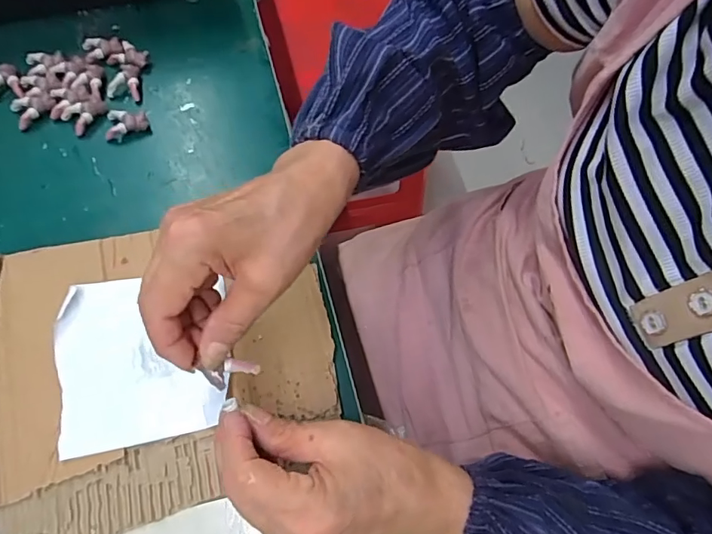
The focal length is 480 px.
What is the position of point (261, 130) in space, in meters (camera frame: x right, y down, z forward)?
(-0.086, -0.125, 0.437)

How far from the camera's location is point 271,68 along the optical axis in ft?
1.559

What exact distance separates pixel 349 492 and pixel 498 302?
7.94 inches

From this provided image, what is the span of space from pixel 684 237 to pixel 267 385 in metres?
0.261

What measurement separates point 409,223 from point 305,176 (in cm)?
30.5

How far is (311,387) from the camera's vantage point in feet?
1.104

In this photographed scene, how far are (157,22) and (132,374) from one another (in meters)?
0.358

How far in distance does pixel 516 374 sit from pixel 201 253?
9.78 inches

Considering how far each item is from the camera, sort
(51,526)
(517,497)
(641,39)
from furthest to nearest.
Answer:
(51,526) → (517,497) → (641,39)

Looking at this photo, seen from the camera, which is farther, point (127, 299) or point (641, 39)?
point (127, 299)

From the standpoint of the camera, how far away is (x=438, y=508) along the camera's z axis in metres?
0.253

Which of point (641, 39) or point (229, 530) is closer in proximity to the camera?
point (641, 39)

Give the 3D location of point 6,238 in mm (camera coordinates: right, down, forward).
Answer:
(-276, -22, 379)

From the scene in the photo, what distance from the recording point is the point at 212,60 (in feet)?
1.539

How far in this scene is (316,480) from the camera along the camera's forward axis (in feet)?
0.778

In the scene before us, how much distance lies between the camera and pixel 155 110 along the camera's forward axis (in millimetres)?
438

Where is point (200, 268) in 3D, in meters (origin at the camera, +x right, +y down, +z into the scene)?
(-0.077, 0.001, 0.239)

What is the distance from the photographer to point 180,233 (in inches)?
9.14

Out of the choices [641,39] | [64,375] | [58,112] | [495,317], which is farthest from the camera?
[58,112]

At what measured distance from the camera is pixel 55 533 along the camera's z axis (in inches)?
11.67

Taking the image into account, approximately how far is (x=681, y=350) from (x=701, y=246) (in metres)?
0.050

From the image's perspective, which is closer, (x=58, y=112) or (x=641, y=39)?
(x=641, y=39)

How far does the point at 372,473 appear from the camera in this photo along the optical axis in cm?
24.6
